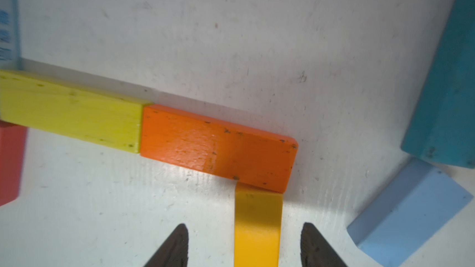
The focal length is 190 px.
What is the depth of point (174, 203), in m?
0.127
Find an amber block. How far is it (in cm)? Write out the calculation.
Pixel: (258, 231)
Edges: (234, 231), (280, 234)
Apparent span = √((280 − 234)² + (234 − 231)²) = 46 px
Actual span ≈ 2.7 cm
Distance = focal length × actual span ÷ apparent span = 190 × 2.7 ÷ 46 = 11.2 cm
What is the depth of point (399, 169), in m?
0.108
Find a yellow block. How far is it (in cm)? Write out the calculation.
Pixel: (70, 107)
Edges: (61, 135), (73, 87)
Apparent span = √((73 − 61)² + (135 − 87)²) = 49 px
Actual span ≈ 2.8 cm
Distance = focal length × actual span ÷ apparent span = 190 × 2.8 ÷ 49 = 10.9 cm
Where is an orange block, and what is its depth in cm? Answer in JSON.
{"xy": [216, 145], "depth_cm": 10.4}
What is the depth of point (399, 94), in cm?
9.9
